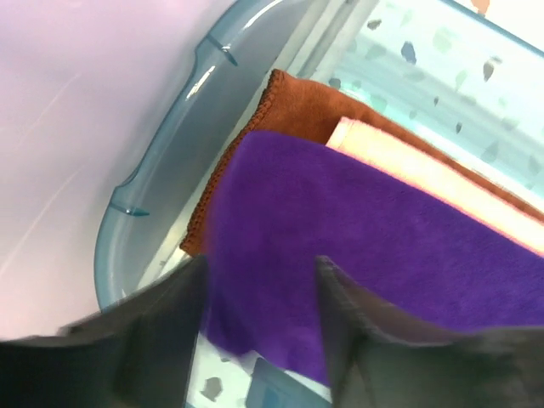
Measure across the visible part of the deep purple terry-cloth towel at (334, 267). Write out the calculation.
True span ≈ 18.7 cm
Edge pixels: (208, 226), (508, 324)
Span in the image = √((508 - 208)² + (324 - 226)²) = 316 px
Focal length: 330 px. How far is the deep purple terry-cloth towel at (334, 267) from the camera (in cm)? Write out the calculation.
Distance = focal length × true span / span in the image = 330 × 18.7 / 316 = 19.5 cm
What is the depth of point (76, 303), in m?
0.209
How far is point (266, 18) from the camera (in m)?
0.170
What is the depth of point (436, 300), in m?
0.194
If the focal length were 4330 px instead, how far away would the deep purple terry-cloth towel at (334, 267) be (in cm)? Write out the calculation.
Distance = focal length × true span / span in the image = 4330 × 18.7 / 316 = 256.2 cm
